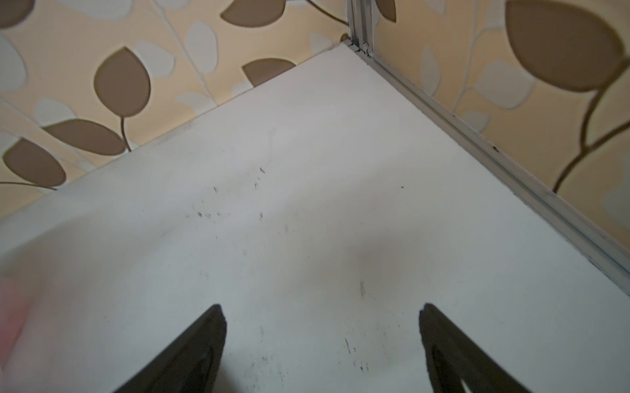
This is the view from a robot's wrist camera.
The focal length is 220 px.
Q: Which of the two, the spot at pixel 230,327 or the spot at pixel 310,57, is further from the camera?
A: The spot at pixel 310,57
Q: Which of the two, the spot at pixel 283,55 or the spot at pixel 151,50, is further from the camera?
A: The spot at pixel 283,55
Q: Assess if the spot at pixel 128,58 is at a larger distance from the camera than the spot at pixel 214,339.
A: Yes
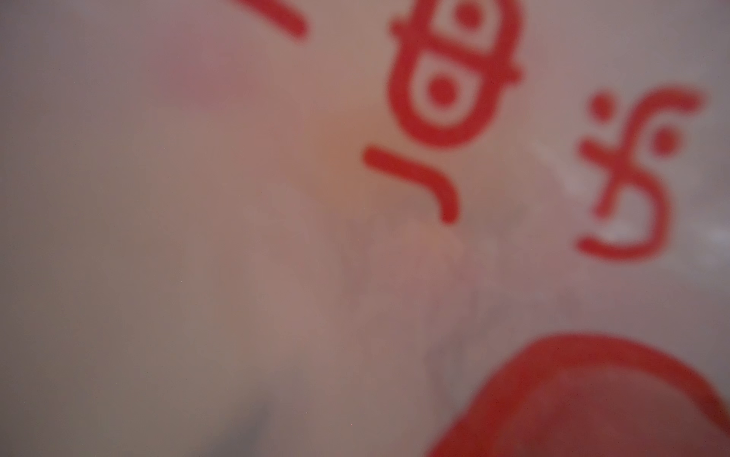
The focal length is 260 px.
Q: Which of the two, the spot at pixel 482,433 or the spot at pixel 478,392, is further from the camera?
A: The spot at pixel 478,392
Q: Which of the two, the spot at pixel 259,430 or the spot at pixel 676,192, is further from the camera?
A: The spot at pixel 676,192
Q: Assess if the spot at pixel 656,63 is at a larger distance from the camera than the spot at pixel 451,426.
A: Yes
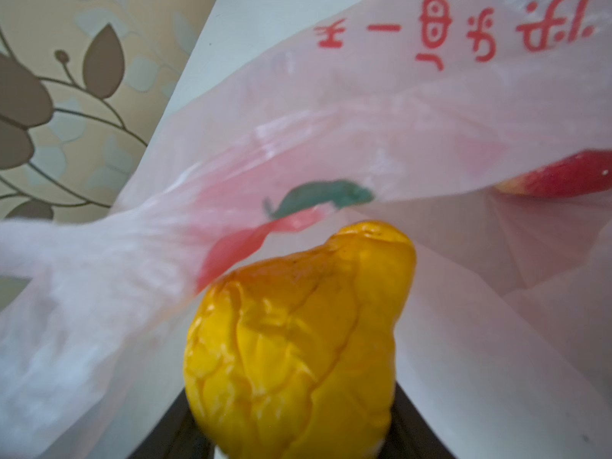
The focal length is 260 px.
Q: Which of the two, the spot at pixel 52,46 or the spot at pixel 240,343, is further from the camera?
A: The spot at pixel 52,46
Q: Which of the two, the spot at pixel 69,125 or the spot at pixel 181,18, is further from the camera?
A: The spot at pixel 181,18
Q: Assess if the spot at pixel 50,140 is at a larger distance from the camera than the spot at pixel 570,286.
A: Yes
